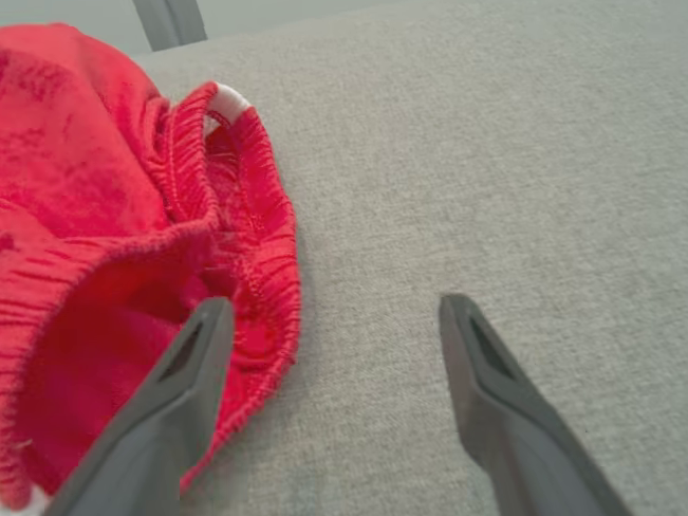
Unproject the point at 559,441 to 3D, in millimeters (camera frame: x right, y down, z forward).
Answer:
(30, 26, 73)

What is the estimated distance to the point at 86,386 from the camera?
0.14m

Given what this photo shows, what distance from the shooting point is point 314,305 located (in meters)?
0.18

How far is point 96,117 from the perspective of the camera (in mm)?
195

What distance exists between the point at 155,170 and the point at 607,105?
0.20 m

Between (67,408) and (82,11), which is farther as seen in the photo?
(82,11)

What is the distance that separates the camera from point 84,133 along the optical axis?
7.63 inches

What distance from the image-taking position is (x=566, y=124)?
0.23m

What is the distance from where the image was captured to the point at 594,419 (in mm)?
144

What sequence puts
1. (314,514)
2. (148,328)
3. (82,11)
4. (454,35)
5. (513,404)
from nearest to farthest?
(513,404) → (314,514) → (148,328) → (454,35) → (82,11)

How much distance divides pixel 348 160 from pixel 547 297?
103 mm

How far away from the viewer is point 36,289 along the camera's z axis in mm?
127

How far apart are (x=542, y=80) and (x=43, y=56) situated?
0.23 meters

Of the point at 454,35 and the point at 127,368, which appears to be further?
the point at 454,35

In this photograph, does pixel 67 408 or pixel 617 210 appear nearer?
pixel 67 408

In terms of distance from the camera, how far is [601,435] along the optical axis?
14.1 cm

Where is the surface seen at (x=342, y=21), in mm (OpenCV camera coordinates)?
(-1, -165, 368)

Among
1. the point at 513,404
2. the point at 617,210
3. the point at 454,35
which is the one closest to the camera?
the point at 513,404

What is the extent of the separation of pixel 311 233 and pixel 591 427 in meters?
0.11

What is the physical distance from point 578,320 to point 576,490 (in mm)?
107

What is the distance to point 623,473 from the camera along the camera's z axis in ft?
0.44

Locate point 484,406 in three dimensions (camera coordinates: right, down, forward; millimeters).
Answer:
(22, 23, 82)

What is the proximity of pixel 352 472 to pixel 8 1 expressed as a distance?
0.71 meters
